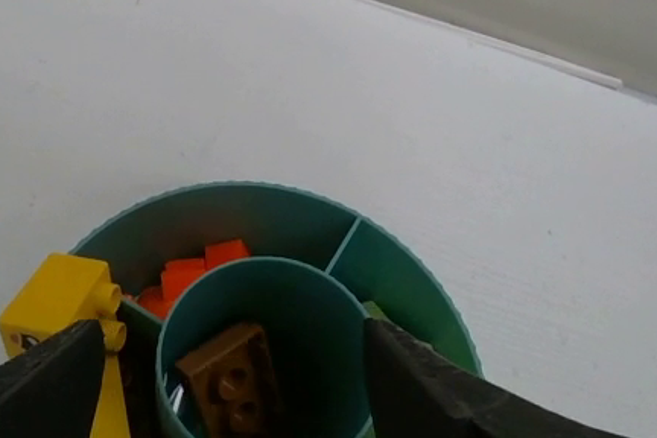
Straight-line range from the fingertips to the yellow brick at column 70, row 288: 2.0 inches.
